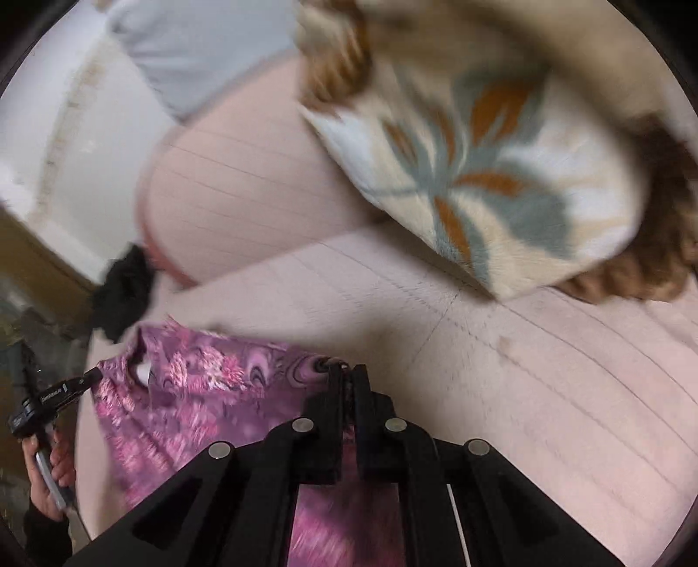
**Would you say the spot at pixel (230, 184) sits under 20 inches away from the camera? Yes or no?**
yes

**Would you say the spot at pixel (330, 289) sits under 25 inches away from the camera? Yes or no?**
yes

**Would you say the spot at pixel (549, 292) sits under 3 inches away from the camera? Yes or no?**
no

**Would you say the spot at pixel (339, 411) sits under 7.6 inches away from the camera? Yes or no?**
yes

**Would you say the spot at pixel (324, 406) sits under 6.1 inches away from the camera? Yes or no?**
yes

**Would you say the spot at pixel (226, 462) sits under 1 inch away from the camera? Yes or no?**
no

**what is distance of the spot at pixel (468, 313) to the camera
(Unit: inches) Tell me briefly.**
The estimated depth of the spot at pixel (468, 313) from the camera is 7.4 inches.

